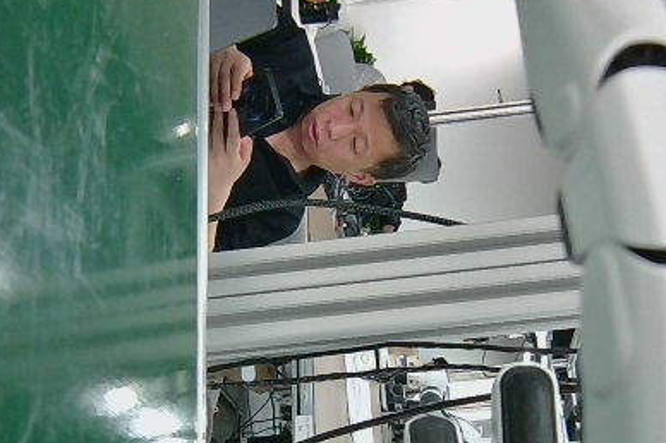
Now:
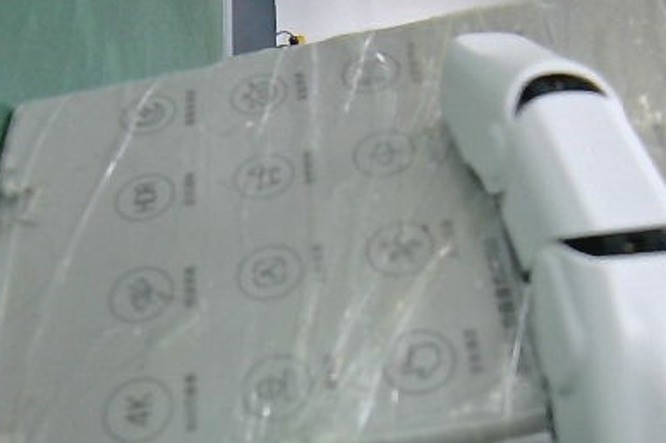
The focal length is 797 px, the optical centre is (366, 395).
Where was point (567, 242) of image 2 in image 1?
moved
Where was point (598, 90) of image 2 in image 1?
moved
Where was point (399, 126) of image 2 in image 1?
out of view
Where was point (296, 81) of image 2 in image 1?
out of view
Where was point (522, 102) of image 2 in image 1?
moved
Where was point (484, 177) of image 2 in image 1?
moved
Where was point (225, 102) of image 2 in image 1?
out of view
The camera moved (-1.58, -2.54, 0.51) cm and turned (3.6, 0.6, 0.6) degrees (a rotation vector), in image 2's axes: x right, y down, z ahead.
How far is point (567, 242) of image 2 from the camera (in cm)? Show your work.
Same point in image 1: it moved, so can't triangulate
Depth ~ 8.5 cm
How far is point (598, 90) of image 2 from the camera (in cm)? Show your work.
Same point in image 1: it moved, so can't triangulate
Depth ~ 9.6 cm
